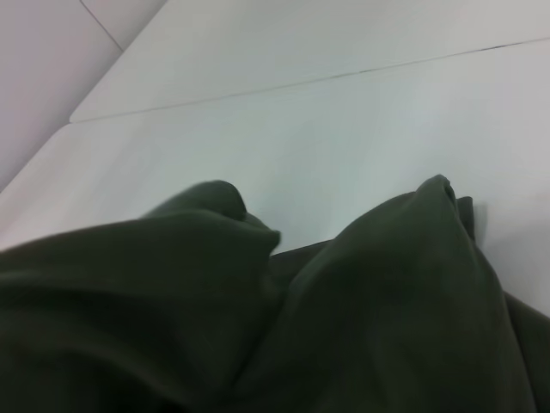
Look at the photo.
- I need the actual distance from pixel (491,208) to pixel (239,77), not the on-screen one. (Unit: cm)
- The distance from pixel (491,208) to pixel (239,77) is 39.3 cm.
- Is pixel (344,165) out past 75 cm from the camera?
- no
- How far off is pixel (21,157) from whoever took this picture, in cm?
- Pixel (21,157) lies at roughly 86.6 cm from the camera.
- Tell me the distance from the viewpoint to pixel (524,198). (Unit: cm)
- In this image, the depth of pixel (524,198) is roughly 29.4 cm.
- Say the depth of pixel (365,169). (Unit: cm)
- Measured from the camera, pixel (365,169) is 38.4 cm away.
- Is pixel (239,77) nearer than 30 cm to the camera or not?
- no
